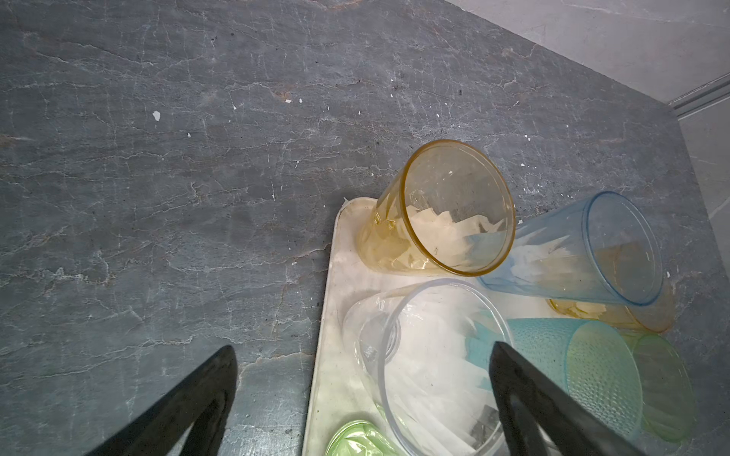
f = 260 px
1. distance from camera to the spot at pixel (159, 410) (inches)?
2.6
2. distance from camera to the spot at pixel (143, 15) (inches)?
10.9
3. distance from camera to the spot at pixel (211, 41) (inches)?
11.5
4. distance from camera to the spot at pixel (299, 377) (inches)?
9.2
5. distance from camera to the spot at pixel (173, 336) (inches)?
8.4
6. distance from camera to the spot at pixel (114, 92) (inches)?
9.8
